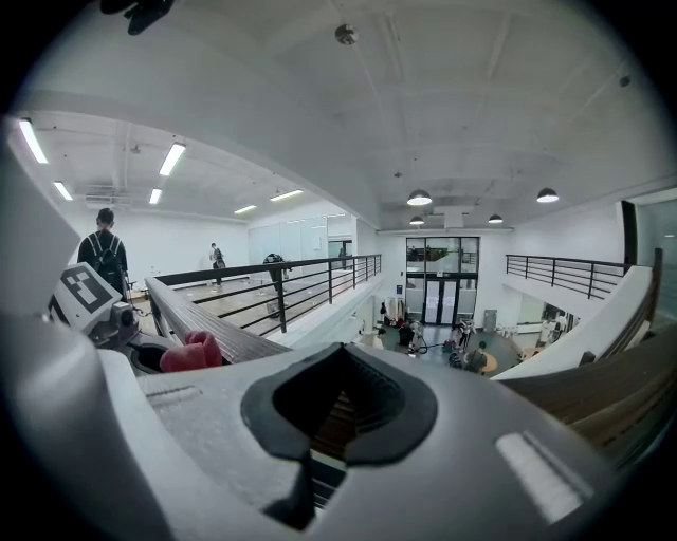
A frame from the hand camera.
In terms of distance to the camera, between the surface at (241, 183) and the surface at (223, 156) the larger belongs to the surface at (241, 183).
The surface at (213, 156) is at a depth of 9 ft.
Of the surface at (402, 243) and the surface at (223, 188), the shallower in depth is the surface at (223, 188).
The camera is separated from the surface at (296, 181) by 7 ft.
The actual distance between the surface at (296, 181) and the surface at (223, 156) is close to 10 ft.
